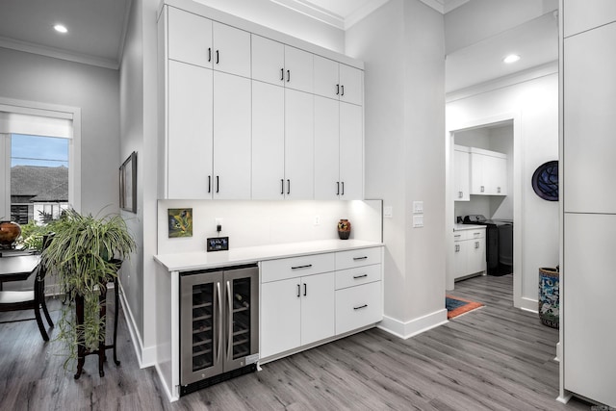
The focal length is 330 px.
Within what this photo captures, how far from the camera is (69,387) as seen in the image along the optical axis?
2.28 m

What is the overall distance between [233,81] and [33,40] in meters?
3.46

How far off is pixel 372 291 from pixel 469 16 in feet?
9.45

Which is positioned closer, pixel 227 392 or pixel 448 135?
pixel 227 392

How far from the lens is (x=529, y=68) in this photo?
3994 millimetres

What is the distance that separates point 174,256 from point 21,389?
130cm

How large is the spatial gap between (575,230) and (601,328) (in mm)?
598

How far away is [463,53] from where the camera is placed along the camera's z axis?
3.50 metres

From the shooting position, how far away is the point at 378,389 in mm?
2271

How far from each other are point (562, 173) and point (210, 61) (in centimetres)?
260

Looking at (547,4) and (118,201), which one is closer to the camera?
(547,4)

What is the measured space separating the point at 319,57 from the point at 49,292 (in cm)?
458

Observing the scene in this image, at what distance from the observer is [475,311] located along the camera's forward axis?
385 centimetres

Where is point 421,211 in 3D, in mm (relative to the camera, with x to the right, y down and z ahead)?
(1121, 57, 3254)

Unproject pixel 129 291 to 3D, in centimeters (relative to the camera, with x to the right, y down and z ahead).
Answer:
(-189, 91, 347)

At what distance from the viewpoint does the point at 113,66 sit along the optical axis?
478 cm

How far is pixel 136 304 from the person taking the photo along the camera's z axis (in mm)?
2953

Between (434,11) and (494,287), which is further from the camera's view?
(494,287)

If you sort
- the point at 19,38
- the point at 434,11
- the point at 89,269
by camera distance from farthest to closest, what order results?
the point at 19,38 > the point at 434,11 > the point at 89,269

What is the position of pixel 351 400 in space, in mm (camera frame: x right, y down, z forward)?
(286, 1274, 2141)

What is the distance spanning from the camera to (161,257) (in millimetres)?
2504

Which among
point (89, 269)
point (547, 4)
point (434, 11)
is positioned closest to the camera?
point (89, 269)

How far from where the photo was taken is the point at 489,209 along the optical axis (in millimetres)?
6969
